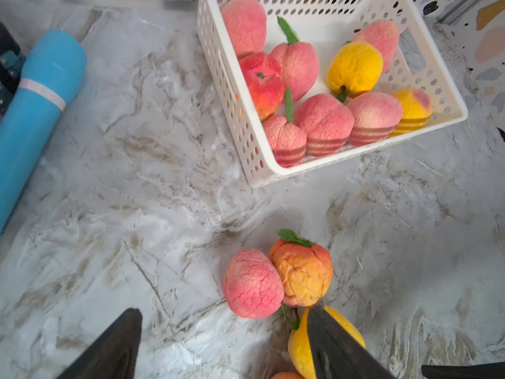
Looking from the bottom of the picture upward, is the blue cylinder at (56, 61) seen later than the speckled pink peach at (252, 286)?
Yes

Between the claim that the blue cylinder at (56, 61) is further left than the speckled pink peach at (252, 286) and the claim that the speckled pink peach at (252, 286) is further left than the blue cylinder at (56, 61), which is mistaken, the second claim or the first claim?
The second claim

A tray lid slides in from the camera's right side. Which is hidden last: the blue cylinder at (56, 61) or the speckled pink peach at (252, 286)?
The blue cylinder

